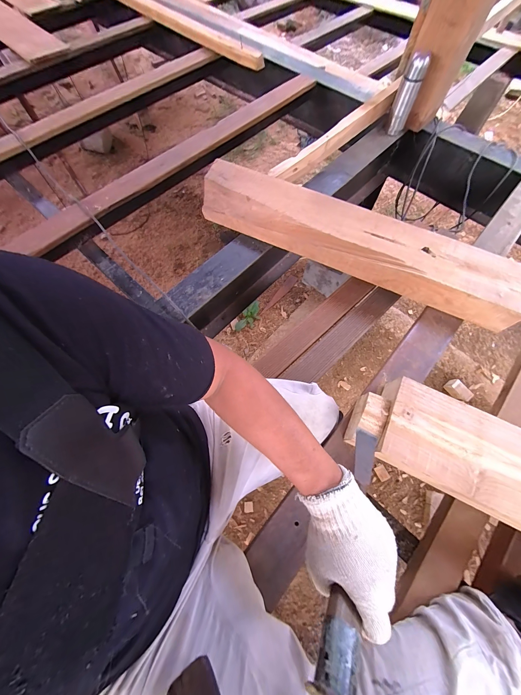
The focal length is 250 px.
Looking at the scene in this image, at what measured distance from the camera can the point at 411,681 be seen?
1.061 ft

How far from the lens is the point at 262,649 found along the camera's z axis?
1.045ft

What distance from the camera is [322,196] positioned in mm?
713

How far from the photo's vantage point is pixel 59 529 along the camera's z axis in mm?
146

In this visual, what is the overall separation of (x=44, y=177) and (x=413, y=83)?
2.470 meters

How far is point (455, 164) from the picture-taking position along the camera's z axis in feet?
3.561

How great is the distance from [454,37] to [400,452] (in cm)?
132.4

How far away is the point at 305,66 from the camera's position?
145.8 cm

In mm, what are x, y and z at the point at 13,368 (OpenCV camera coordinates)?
(-130, 11, 130)

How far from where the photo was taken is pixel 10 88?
4.157 ft

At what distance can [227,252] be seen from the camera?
28.41 inches

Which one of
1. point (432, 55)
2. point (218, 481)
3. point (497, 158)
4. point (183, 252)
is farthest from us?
point (183, 252)

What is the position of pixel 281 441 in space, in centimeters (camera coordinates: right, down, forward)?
(2.6, 11.7, 30.7)

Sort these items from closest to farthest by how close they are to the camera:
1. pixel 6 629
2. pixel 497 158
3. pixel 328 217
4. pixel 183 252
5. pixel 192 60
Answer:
pixel 6 629, pixel 328 217, pixel 497 158, pixel 192 60, pixel 183 252

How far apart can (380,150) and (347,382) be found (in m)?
1.132

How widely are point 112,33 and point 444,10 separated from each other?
1803mm

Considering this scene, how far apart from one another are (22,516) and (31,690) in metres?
0.082

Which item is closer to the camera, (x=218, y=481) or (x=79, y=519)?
(x=79, y=519)

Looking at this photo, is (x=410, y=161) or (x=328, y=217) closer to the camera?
(x=328, y=217)

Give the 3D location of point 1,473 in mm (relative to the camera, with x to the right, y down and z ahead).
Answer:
(-135, 65, 129)

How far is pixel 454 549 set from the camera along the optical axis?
487mm

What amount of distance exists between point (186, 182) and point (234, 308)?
206.7 cm

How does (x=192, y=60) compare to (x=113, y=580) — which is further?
(x=192, y=60)
